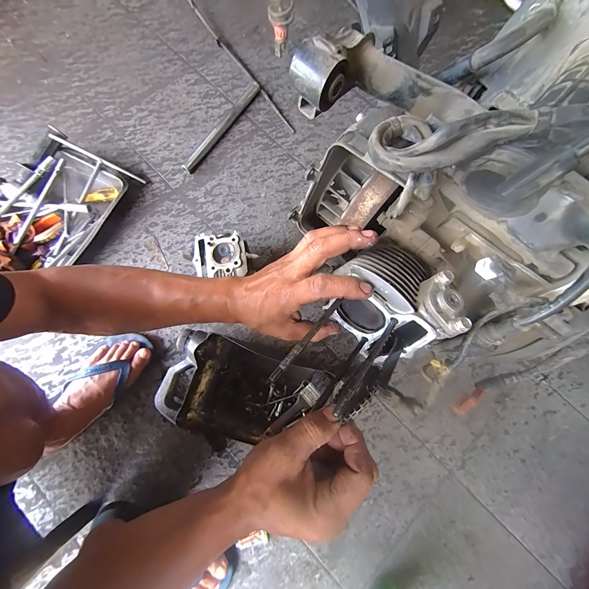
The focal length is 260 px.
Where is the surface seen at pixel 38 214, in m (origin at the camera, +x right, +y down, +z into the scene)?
(-0.582, -0.182, 0.583)

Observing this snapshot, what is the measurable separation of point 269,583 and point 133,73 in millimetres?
1269

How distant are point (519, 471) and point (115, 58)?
1466mm

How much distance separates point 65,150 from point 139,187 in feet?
0.556

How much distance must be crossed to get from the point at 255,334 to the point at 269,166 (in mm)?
447

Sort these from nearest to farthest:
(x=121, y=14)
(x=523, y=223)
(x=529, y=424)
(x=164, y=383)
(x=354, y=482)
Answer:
(x=354, y=482)
(x=523, y=223)
(x=164, y=383)
(x=529, y=424)
(x=121, y=14)

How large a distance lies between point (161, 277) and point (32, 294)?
118mm

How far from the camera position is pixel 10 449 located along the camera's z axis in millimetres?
250

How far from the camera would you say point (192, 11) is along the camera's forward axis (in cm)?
79.0

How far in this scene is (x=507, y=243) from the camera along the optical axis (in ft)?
0.755

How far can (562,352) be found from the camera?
0.287 metres

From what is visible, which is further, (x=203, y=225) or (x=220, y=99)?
(x=220, y=99)

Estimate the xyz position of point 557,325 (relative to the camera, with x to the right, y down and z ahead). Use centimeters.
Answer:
(22.9, 2.7, 22.4)

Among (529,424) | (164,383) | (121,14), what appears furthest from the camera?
(121,14)

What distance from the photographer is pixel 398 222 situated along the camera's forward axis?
253mm

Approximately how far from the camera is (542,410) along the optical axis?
22.15 inches

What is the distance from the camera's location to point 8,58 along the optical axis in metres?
0.735

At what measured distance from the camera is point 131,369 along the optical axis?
0.519 metres

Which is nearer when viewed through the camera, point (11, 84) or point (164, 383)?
point (164, 383)

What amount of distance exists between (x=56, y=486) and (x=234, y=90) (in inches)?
40.65

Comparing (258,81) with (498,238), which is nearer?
(498,238)

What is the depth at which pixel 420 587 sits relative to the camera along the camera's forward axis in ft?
1.577

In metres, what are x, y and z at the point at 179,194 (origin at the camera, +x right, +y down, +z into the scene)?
(-0.293, -0.254, 0.654)
